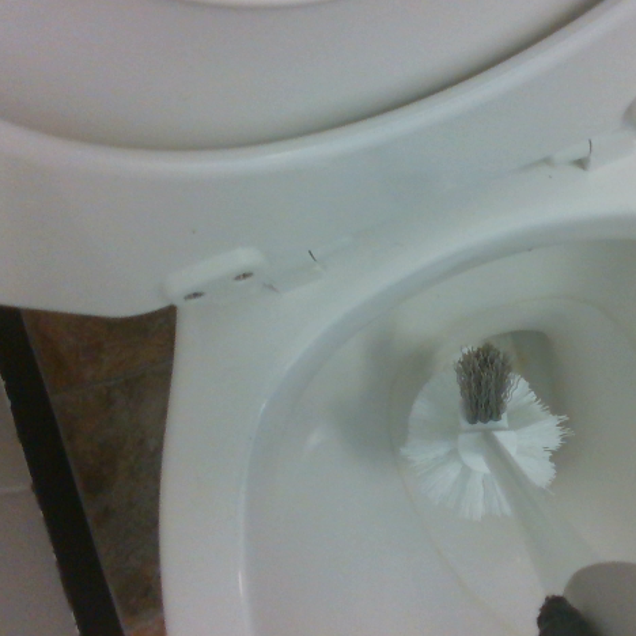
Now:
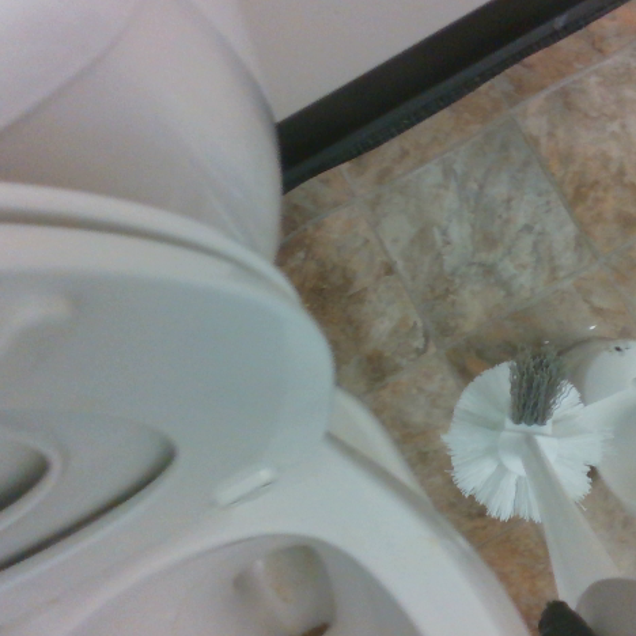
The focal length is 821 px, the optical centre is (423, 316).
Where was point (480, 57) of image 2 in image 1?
out of view
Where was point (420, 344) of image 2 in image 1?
out of view
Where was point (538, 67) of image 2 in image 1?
out of view
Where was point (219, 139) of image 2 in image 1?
out of view
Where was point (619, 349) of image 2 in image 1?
out of view
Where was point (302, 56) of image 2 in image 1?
out of view
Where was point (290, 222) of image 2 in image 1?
out of view
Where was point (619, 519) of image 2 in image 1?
out of view
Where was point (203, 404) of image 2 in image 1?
out of view
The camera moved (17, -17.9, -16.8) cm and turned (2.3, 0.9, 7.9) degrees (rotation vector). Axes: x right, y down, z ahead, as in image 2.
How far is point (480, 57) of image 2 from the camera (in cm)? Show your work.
Match in image 1: out of view, so can't triangulate
Estimated depth ≈ 93.2 cm
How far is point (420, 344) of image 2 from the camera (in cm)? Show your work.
Match in image 1: out of view, so can't triangulate
Estimated depth ≈ 90.5 cm
